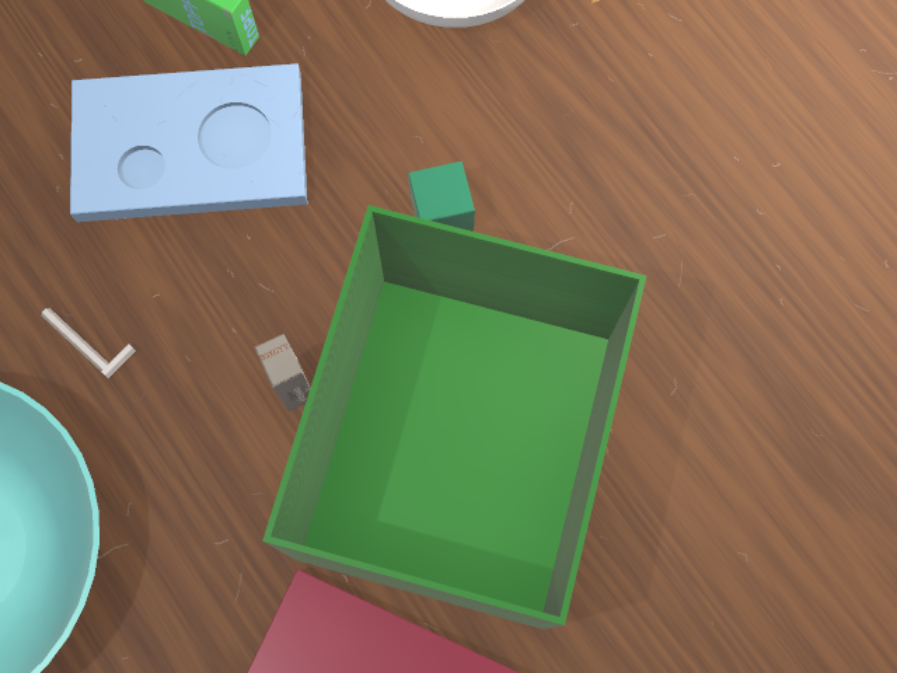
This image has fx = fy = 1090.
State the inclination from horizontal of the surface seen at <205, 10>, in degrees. approximately 90 degrees
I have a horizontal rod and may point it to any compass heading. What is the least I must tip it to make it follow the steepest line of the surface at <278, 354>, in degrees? approximately 0 degrees
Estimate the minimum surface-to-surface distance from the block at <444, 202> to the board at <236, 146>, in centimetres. approximately 5.9cm
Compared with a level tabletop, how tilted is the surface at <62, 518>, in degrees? approximately 38 degrees
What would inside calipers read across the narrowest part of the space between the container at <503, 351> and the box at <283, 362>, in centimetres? approximately 1.5cm
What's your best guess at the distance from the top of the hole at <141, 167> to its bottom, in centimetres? approximately 0.5cm
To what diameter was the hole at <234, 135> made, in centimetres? approximately 4.2cm
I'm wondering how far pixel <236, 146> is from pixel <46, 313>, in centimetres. approximately 14.0cm
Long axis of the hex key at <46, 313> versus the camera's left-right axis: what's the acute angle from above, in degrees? approximately 42 degrees
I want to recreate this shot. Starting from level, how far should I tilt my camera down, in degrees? approximately 74 degrees
